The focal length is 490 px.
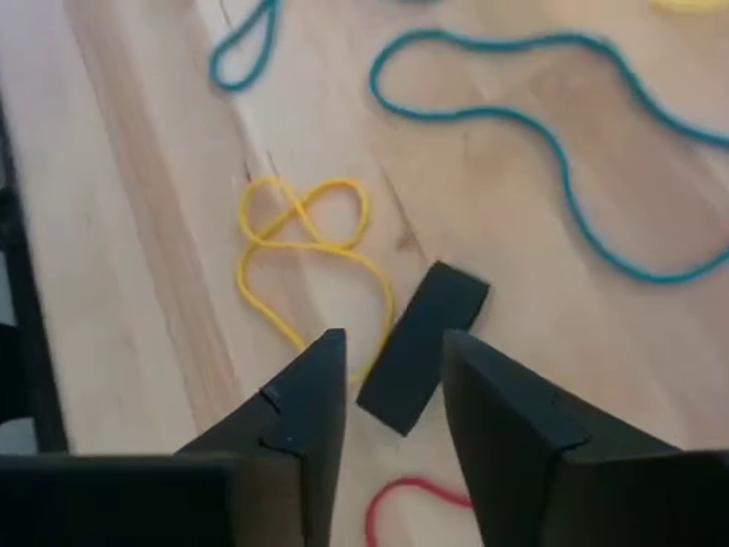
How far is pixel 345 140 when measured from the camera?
0.196 metres

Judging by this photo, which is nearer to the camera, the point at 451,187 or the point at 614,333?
the point at 614,333

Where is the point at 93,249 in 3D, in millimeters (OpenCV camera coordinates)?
(-133, -12, 239)

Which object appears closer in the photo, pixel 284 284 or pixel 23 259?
pixel 284 284

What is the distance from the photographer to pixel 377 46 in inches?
7.77

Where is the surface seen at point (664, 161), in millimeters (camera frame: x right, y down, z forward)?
(92, -34, 152)

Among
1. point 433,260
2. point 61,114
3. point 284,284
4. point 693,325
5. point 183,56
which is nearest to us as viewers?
point 693,325

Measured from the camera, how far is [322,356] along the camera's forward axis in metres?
0.090

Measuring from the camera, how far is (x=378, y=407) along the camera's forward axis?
0.515 feet

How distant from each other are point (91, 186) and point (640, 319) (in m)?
0.249

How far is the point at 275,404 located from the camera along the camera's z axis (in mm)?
70

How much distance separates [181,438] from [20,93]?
0.755ft

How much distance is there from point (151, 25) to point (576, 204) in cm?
22.6

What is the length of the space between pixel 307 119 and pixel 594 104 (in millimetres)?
108

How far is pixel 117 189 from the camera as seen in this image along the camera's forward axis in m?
0.240

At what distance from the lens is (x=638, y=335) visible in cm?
14.7

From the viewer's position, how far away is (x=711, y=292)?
142 mm

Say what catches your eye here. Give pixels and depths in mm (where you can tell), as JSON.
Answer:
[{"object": "small black block", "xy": [421, 345], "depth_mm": 156}, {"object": "yellow band", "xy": [298, 240]}, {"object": "long blue band", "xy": [586, 145]}]
